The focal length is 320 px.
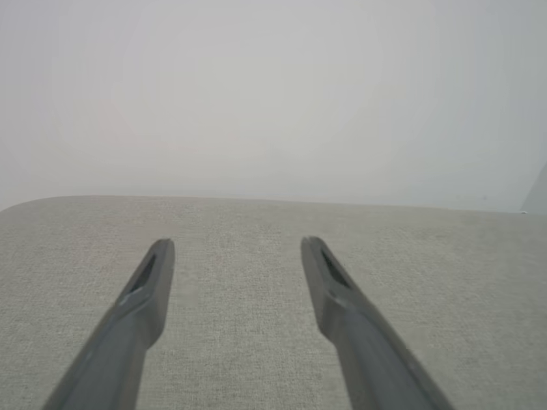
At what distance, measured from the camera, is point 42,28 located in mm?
441

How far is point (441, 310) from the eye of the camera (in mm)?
292

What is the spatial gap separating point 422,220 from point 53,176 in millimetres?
628

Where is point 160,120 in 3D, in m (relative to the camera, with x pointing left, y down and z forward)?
(0.202, -0.153, 0.555)

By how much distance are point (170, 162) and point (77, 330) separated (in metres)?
0.41

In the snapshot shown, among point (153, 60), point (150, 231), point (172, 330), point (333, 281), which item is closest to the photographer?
point (333, 281)

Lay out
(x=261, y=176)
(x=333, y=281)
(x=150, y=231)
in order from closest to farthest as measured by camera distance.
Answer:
(x=333, y=281) → (x=150, y=231) → (x=261, y=176)

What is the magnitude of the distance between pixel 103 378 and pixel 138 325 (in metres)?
0.01

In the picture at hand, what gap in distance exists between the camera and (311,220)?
412mm

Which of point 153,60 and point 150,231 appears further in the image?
point 153,60

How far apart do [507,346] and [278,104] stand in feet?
1.52

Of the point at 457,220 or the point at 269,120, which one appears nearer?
the point at 457,220

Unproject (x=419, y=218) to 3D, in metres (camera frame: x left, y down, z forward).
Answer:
(-0.189, 0.017, 0.434)

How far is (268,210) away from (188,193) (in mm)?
259

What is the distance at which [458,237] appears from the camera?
0.40 meters

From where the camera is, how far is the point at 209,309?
0.879 ft

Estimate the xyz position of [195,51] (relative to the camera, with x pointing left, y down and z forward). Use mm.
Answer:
(127, -252, 506)

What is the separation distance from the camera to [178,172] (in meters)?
0.61

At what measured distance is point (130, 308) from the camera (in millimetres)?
73

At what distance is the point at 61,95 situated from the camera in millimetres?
503

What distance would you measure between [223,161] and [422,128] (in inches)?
15.52

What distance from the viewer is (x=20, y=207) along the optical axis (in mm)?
420

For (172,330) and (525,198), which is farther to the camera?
(525,198)
